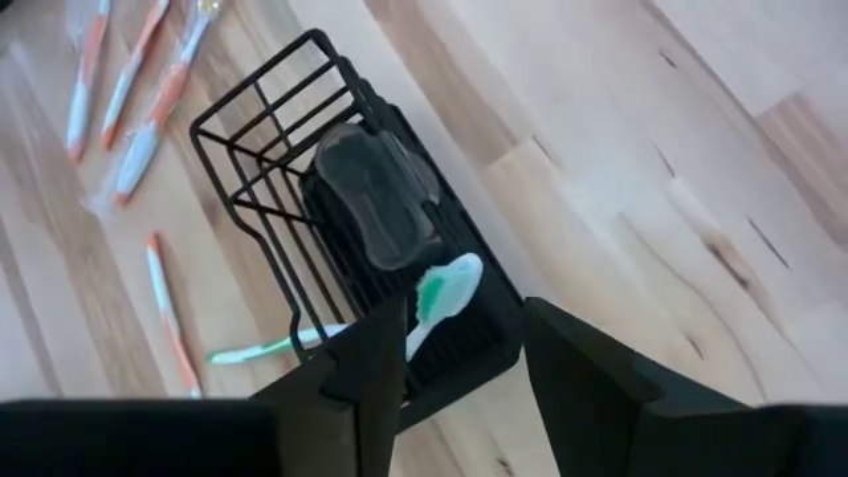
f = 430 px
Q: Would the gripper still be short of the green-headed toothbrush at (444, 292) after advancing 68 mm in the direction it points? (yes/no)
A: no
